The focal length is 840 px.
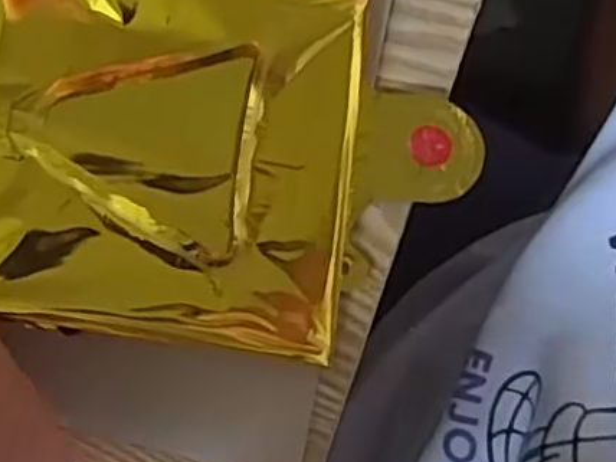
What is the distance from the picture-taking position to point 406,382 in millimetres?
421

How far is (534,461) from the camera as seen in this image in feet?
1.116

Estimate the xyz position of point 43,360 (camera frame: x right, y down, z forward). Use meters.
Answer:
(-0.089, 0.043, 0.275)

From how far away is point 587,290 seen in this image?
1.158 feet

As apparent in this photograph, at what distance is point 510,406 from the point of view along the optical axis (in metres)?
0.367

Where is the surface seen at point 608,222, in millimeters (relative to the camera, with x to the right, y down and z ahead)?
(114, -5, 345)

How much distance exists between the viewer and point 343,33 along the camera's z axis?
0.301m

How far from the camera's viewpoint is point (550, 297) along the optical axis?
1.186 feet

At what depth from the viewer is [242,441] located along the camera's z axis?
0.286 m

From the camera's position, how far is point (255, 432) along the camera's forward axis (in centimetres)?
28.7

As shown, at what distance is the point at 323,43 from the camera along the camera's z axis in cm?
29.9

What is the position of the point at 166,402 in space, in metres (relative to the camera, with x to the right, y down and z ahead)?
(-0.049, 0.057, 0.284)
